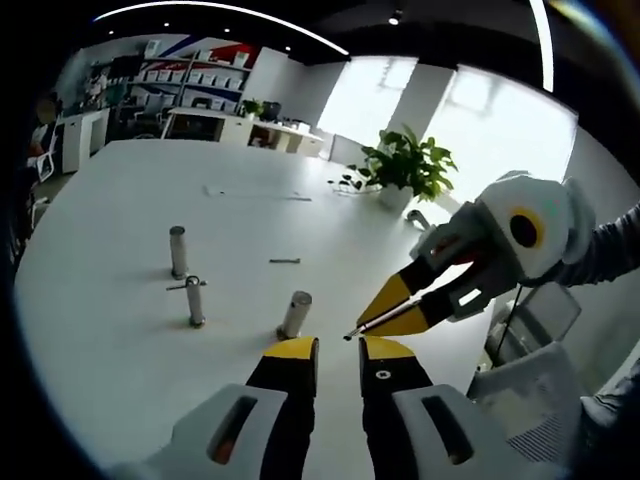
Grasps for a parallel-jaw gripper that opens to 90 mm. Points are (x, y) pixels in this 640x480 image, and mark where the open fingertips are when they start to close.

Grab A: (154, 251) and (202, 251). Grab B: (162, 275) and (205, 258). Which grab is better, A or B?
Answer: A

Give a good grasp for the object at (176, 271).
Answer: [[162, 253], [194, 251]]

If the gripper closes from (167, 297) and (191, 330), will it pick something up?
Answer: No

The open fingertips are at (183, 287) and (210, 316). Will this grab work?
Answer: Yes

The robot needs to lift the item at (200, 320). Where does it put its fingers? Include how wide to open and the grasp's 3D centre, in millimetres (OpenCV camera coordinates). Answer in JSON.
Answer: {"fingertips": [[177, 302], [216, 300]], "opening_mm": 41, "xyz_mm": [-132, 54, 168]}

